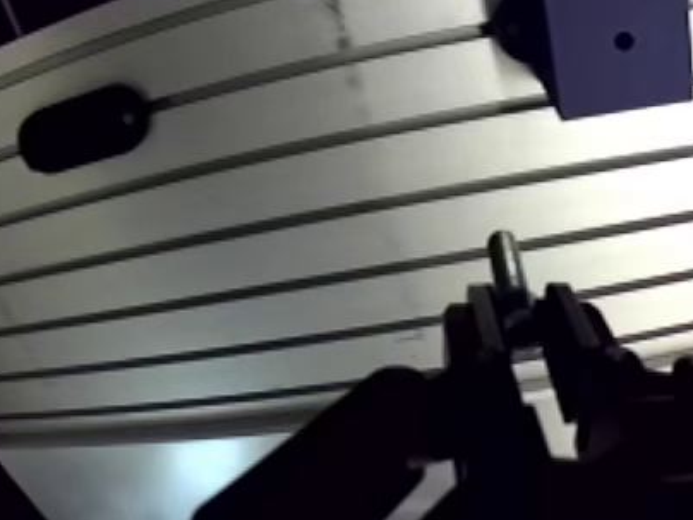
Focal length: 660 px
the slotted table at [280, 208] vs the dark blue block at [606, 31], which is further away The slotted table.
